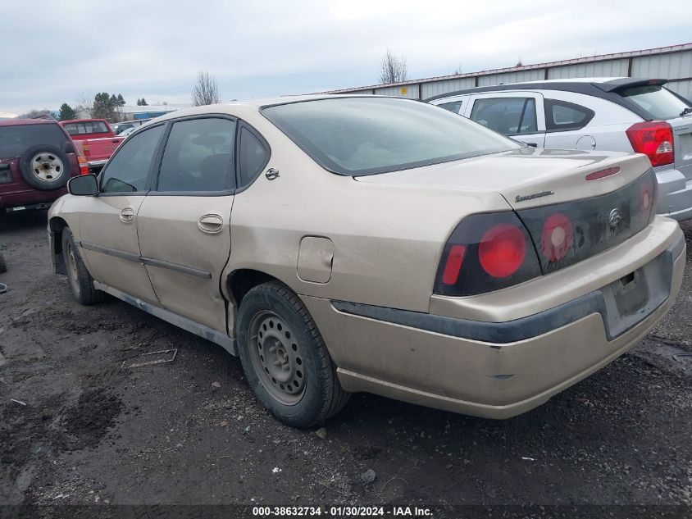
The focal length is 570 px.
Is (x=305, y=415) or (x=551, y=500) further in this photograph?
(x=305, y=415)

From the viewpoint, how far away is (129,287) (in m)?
3.96

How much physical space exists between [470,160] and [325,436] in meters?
1.51

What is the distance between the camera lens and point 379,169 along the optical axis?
2578 millimetres

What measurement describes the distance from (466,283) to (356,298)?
0.46 meters

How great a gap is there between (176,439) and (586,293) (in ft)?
6.69

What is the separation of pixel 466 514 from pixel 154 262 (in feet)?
7.39

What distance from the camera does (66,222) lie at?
184 inches

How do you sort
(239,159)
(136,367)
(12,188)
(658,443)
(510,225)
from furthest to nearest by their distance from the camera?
1. (12,188)
2. (136,367)
3. (239,159)
4. (658,443)
5. (510,225)

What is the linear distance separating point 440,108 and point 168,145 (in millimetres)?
1756

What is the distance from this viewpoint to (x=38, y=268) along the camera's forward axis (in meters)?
6.75

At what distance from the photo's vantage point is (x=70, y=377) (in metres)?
3.63

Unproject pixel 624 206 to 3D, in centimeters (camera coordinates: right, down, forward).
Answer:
(121, -23, 246)

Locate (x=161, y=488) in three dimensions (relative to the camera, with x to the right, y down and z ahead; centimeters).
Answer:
(-80, 99, 246)

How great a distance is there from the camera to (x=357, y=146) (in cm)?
279

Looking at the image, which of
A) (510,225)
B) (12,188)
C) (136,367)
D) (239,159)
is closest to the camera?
(510,225)

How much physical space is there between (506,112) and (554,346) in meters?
4.63

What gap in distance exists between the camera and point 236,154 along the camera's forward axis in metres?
2.98

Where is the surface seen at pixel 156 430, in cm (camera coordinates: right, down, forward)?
(-98, 89, 293)

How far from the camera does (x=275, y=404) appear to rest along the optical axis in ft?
9.45

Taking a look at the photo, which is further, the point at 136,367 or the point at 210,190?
the point at 136,367

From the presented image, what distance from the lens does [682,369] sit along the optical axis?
3.14 m

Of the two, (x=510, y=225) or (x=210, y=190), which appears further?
(x=210, y=190)
